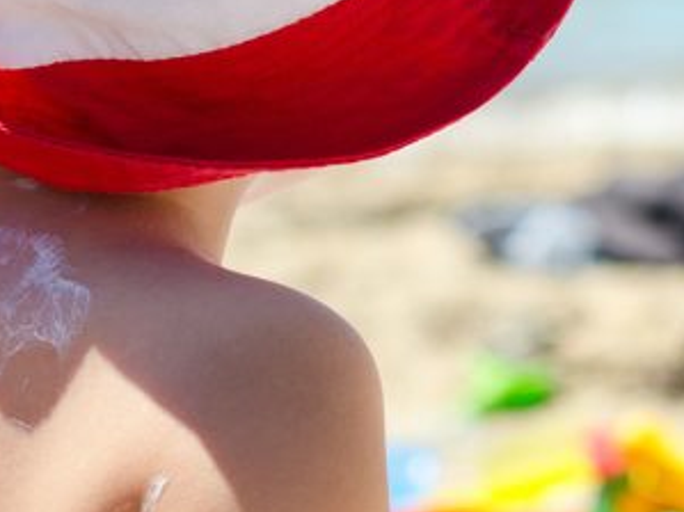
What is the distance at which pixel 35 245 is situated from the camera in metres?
1.39

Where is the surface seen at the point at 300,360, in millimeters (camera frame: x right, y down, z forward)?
(-23, 59, 1242)

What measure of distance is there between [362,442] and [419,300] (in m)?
4.11

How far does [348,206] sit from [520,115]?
9.66ft

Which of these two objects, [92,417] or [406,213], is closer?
[92,417]

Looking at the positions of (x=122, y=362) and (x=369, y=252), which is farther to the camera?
(x=369, y=252)

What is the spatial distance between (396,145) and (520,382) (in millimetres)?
3292

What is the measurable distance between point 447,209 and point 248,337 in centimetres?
525

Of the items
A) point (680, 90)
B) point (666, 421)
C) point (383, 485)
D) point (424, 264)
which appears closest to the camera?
point (383, 485)

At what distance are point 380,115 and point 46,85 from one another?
21cm

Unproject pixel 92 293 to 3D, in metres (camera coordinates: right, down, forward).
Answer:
(-0.15, 0.02, 1.33)

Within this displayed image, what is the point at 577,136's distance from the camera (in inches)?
355

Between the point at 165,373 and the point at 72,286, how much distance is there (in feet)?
0.38

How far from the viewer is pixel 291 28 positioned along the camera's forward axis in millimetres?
1316

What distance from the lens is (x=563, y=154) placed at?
7.62 metres

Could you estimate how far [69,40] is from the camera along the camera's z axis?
1320 mm

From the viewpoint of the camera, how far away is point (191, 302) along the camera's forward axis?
1.29 meters

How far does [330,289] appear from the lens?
5.47m

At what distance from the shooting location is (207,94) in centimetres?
134

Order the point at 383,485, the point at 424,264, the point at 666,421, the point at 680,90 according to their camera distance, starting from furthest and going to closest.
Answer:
the point at 680,90
the point at 424,264
the point at 666,421
the point at 383,485

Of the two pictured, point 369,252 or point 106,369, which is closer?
point 106,369

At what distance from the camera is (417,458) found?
4.14m

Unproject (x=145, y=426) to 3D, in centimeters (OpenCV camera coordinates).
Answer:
(-11, 10, 125)
